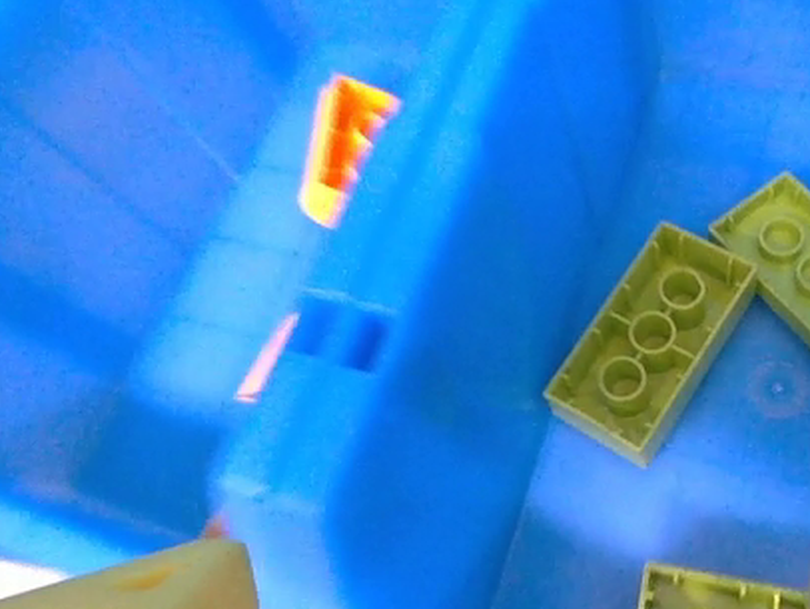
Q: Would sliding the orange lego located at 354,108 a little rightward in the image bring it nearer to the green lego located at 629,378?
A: yes
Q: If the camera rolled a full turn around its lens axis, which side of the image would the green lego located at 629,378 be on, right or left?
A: right
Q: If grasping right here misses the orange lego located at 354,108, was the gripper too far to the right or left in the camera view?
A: right
